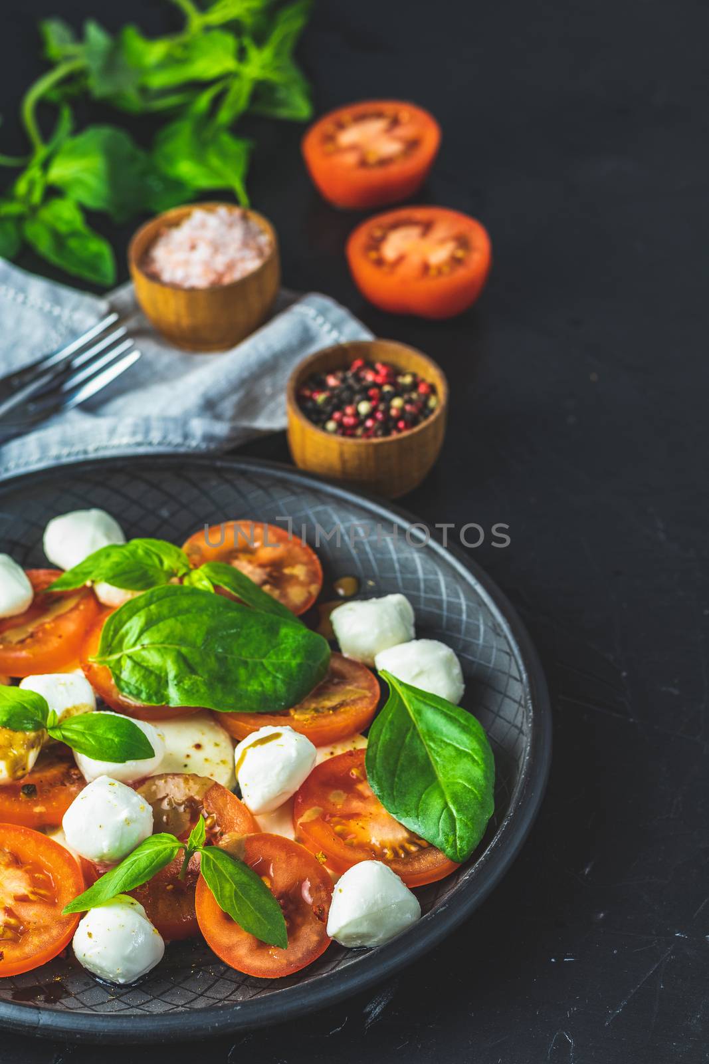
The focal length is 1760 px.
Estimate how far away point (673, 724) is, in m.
0.583
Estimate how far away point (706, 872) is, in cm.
54.1
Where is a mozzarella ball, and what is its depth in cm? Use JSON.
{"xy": [370, 906], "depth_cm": 49.1}
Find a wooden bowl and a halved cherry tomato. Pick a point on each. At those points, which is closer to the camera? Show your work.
Wooden bowl: at (369, 455), depth ~ 63.1 cm
Halved cherry tomato: at (359, 824), depth ~ 52.4 cm
Compare the depths: 52.4 < 63.1
Closer to the camera: halved cherry tomato
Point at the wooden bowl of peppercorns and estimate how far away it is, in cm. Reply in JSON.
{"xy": [367, 414], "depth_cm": 64.0}
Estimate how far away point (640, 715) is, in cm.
58.6
